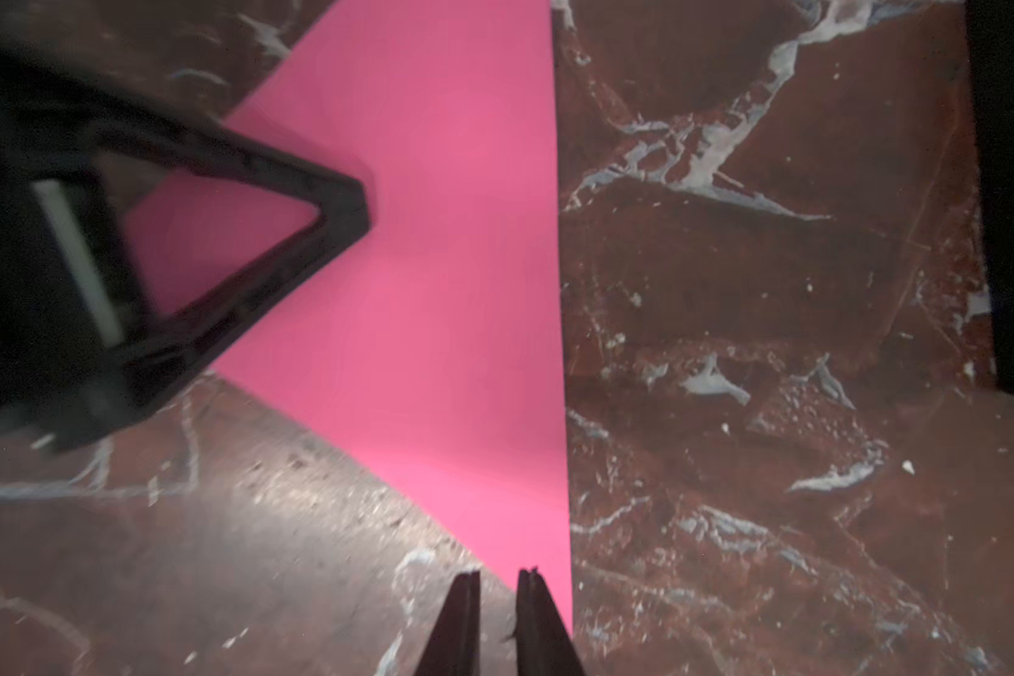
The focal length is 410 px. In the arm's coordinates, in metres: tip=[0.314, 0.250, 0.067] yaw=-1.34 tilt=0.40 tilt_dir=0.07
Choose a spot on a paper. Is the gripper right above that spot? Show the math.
Paper: pixel (407, 356)
Going straight down, the gripper lands at: (488, 496)
Offset right in the image ~ -0.029 m
Offset up in the image ~ 0.049 m
Image right, in the arm's axes = (cos(yaw), sin(yaw)) = (cos(-1.34), sin(-1.34)) = (0.229, -0.973)
Image up, in the arm's axes = (-sin(yaw), cos(yaw)) = (0.973, 0.229)
Move = offset right * image right + offset up * image up = -0.029 * (0.229, -0.973) + 0.049 * (0.973, 0.229) = (0.041, 0.039) m
Target = tip + move = (0.314, 0.250) + (0.041, 0.039) = (0.355, 0.289) m
Distance to move = sqrt(0.041**2 + 0.039**2) = 0.057 m
Lined up (within 0.02 m)? 0.057 >= 0.02, so no
